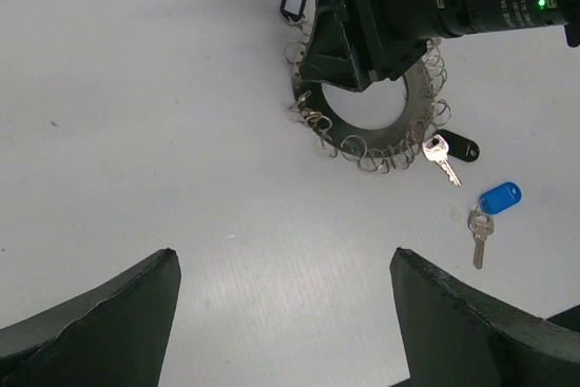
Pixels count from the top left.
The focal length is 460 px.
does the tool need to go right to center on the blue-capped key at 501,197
Yes.

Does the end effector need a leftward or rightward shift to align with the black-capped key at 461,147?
Right.

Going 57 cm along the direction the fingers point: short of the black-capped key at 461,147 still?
No.

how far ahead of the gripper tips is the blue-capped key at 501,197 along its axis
Approximately 0.194 m.

